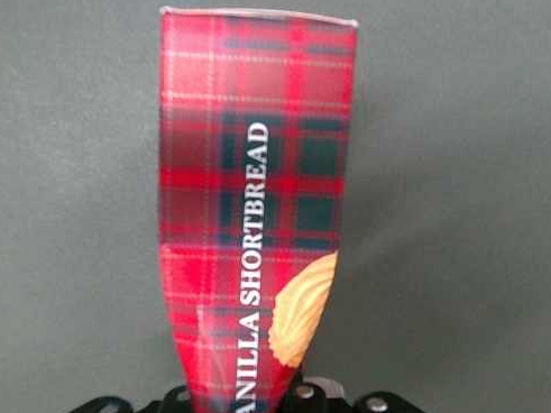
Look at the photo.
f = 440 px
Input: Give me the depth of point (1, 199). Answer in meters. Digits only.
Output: 0.192
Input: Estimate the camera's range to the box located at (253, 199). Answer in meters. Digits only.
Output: 0.091
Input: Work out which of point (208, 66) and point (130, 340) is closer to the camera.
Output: point (208, 66)
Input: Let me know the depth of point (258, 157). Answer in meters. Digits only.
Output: 0.090
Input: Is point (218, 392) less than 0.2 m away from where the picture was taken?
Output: Yes.
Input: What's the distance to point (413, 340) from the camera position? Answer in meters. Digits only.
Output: 0.213
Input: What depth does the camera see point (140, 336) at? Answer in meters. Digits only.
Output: 0.205
